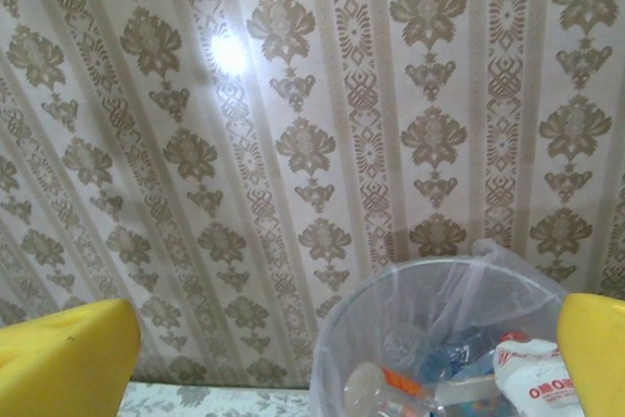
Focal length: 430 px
the orange label seen at (403, 383) relative to the jaws, all three axes please
[A] 2.5 in to the right, 12.9 in up, 8.9 in forward [B] 2.5 in to the left, 12.9 in up, 8.9 in forward [C] 2.5 in to the right, 12.9 in down, 8.9 in forward [D] 2.5 in to the left, 12.9 in down, 8.9 in forward
Answer:
C
In gripper terms, how much left/right and up/down until the tool tip points at the bin seen at (340, 341)?
[A] 0.1 in to the left, 11.2 in up [B] 0.1 in to the left, 11.2 in down
Answer:
B
I need to point straight at the white bottle seen at (530, 374). How much left/right, how much up/down?
[A] 6.3 in to the left, 9.8 in down [B] 6.3 in to the right, 9.8 in up [C] 6.3 in to the right, 9.8 in down [D] 6.3 in to the left, 9.8 in up
Answer:
C
Would you say the patterned wallpaper seen at (318, 59) is less than 20 in from the gripper's fingertips?
[A] No [B] Yes
Answer:
B
How far in front of the tool tip does the white bottle seen at (530, 374) sit along the tool axis, ignoring sideways offset?
[A] 25.9 in [B] 6.9 in [C] 13.4 in
Answer:
B
how far is the bin seen at (340, 341) in front of gripper along the direction its pointing
[A] 1.9 in [B] 3.3 in [C] 9.6 in [D] 5.6 in
Answer:
C
